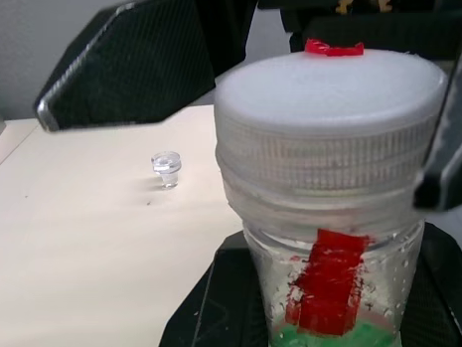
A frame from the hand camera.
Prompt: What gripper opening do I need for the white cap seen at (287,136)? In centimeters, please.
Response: Around 3.1 cm, I'd say.

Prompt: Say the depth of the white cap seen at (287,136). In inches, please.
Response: Roughly 2.0 in.

